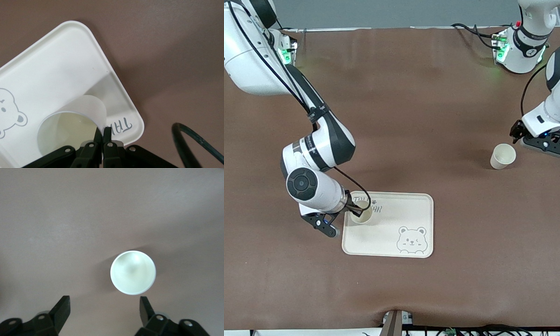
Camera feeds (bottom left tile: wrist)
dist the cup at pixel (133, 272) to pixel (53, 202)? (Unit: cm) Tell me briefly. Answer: About 23.6 cm apart.
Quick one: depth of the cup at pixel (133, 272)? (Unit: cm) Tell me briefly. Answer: Depth: 31.5 cm.
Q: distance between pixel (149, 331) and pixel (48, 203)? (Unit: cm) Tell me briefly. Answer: Roughly 31.3 cm.
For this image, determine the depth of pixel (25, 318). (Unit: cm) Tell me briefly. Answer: It's 33.6 cm away.
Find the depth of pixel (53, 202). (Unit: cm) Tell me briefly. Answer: About 29.6 cm from the camera.
